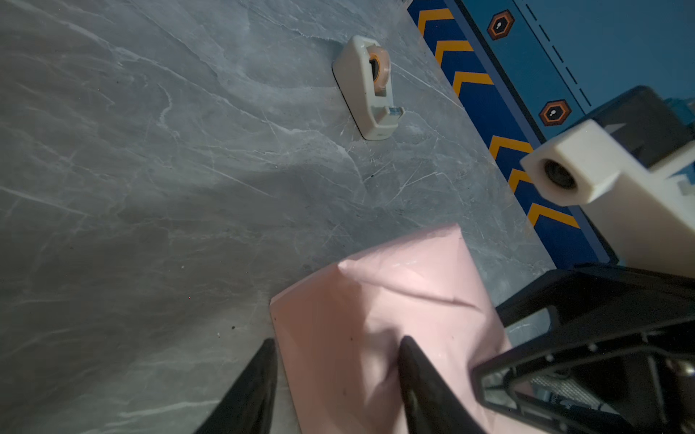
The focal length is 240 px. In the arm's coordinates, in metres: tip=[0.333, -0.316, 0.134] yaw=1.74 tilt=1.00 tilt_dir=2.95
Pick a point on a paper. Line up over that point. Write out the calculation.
Paper: pixel (375, 319)
Spot straight below the gripper: (336, 353)
Error right in the image ≈ 0.007 m
Error up in the image ≈ 0.011 m
Image right, in the arm's axes = (cos(yaw), sin(yaw)) = (cos(1.74), sin(1.74)) = (-0.168, 0.986)
Image up, in the arm's axes = (-sin(yaw), cos(yaw)) = (-0.986, -0.168)
Move = error right × image right + error up × image up = 0.007 × (-0.168, 0.986) + 0.011 × (-0.986, -0.168) = (-0.012, 0.005) m
Target = tip + move = (0.333, -0.316) + (-0.012, 0.005) = (0.321, -0.311) m
Distance to move = √((-0.012)² + 0.005²) = 0.013 m
Already lined up (within 0.02 m)? 0.013 < 0.02, so yes
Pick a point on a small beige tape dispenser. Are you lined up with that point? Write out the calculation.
Small beige tape dispenser: pixel (370, 86)
Spot straight below the gripper: (336, 353)
Error right in the image ≈ 0.088 m
Error up in the image ≈ 0.271 m
Image right, in the arm's axes = (cos(yaw), sin(yaw)) = (cos(1.74), sin(1.74)) = (-0.168, 0.986)
Image up, in the arm's axes = (-sin(yaw), cos(yaw)) = (-0.986, -0.168)
Move = error right × image right + error up × image up = 0.088 × (-0.168, 0.986) + 0.271 × (-0.986, -0.168) = (-0.282, 0.041) m
Target = tip + move = (0.333, -0.316) + (-0.282, 0.041) = (0.051, -0.275) m
Distance to move = √((-0.282)² + 0.041²) = 0.285 m
Lined up (within 0.02 m)? 0.285 ≥ 0.02, so no
